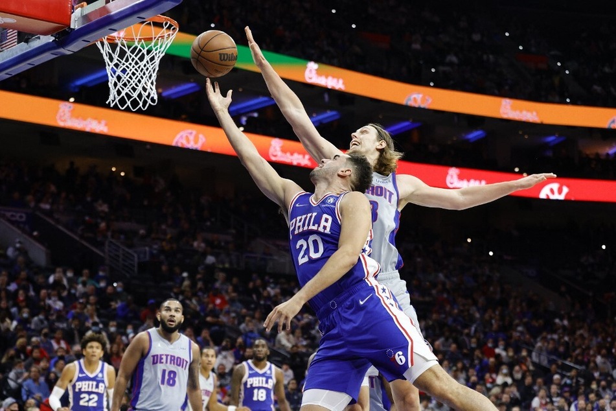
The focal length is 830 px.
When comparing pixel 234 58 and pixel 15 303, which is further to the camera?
pixel 15 303

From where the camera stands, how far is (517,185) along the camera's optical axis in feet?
17.4

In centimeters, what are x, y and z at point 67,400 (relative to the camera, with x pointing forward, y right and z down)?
(1082, -312, 253)

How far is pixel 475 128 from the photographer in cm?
2969

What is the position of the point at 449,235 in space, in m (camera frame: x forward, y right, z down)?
(30.94, 5.26, 1.12)

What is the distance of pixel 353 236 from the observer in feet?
13.3

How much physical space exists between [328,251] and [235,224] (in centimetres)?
2052

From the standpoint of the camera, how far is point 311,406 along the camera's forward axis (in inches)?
160

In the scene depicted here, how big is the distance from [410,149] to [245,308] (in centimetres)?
1022

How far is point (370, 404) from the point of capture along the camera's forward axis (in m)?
5.80

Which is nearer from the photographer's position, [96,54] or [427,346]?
[427,346]

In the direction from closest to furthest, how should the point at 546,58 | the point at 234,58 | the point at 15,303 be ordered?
the point at 234,58 → the point at 15,303 → the point at 546,58

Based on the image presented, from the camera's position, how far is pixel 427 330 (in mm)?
20078

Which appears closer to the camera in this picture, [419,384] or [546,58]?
[419,384]

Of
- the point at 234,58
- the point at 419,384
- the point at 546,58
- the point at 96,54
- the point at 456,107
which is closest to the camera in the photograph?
the point at 419,384

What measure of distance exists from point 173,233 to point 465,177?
9.75 metres

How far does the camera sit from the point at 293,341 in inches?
663

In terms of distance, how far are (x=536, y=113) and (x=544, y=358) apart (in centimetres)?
994

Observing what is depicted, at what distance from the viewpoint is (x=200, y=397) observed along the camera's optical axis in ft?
25.3

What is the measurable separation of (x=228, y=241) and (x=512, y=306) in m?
8.16

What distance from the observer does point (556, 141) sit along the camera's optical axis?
31250 millimetres

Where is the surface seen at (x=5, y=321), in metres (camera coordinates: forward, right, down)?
(13.52, -4.91, 1.88)

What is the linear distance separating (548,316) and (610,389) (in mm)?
5814
